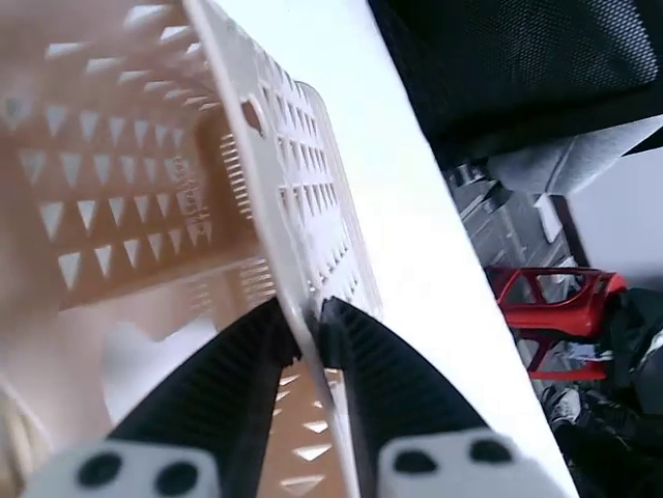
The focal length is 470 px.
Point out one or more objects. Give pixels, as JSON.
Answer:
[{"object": "tan perforated basket", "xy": [301, 208]}]

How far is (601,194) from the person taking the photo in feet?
6.80

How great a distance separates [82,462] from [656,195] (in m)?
2.35

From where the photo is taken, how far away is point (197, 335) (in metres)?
0.25

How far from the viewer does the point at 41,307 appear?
204mm

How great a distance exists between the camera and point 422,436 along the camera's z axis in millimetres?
83

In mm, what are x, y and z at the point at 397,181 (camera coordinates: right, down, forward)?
(58, -50, 384)

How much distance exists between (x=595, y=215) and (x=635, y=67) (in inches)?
74.71

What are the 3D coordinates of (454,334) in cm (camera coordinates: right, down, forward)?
(10.9, 7.8, 39.9)

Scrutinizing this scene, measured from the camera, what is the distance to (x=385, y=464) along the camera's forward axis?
0.07 metres

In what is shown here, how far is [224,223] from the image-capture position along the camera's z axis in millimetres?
266

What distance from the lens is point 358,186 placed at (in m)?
0.35

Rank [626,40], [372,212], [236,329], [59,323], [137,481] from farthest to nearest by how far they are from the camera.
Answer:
1. [626,40]
2. [372,212]
3. [59,323]
4. [236,329]
5. [137,481]

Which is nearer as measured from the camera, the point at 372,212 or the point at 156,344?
the point at 156,344

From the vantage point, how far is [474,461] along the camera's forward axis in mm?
76

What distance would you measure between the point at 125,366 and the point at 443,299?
0.851 feet

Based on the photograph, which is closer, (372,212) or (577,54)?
(372,212)

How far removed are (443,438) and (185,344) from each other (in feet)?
0.64
